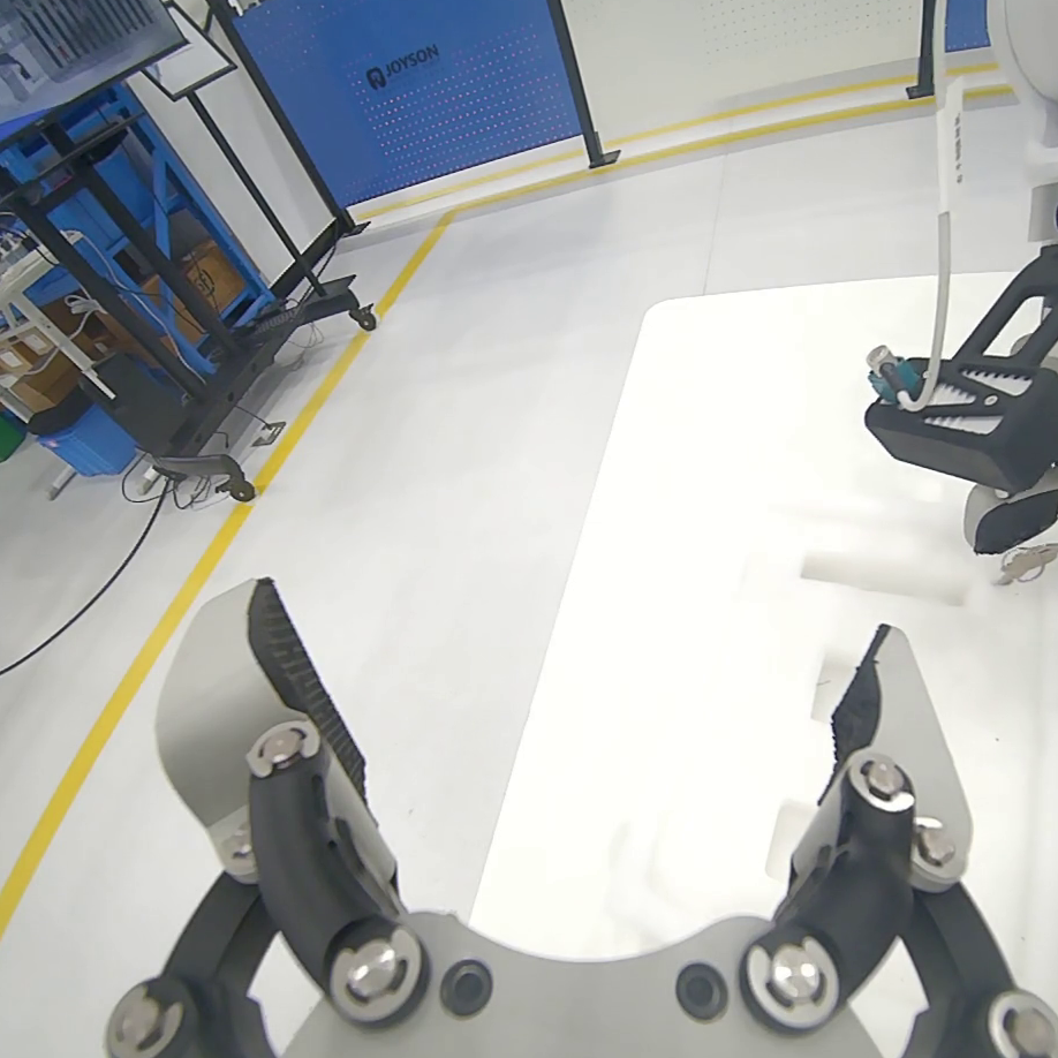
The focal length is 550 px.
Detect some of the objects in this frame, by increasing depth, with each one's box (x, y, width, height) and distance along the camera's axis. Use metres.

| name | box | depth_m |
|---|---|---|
| blue plastic bin | [38, 405, 99, 71] | 2.204 |
| brown cardboard box | [142, 241, 105, 104] | 2.431 |

